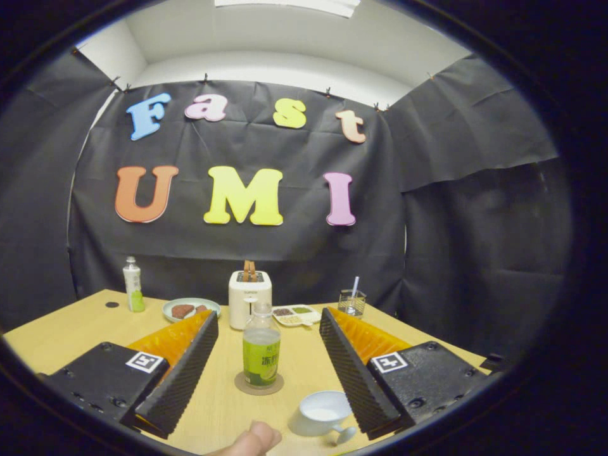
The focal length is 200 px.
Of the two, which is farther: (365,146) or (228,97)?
(365,146)

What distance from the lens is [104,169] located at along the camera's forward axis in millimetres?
552

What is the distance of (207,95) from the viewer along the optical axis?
2.590 feet

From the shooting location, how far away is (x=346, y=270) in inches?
38.08

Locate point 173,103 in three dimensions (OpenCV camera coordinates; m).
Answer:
(-0.655, -0.789, 0.719)

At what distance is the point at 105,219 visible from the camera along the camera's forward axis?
0.563m

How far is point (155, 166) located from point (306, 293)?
3.147ft

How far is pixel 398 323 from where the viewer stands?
573 mm

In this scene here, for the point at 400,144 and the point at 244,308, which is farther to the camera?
the point at 400,144

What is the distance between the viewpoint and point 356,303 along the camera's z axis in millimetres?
650

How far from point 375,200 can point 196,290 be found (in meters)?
1.018

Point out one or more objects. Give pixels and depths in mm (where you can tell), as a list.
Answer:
- white toaster (250,298): 499 mm
- clear bottle (261,349)
- white cup (322,412)
- wooden table (70,335)
- straw (355,286): 716 mm
- round brown coaster (241,384)

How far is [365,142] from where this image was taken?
111.6 centimetres

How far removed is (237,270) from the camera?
78.2cm

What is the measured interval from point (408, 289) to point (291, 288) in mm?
721

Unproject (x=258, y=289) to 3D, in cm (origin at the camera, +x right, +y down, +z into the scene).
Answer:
(-11.9, 18.8, 51.3)

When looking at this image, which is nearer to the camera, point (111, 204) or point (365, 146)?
point (111, 204)

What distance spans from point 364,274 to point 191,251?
2.727 ft
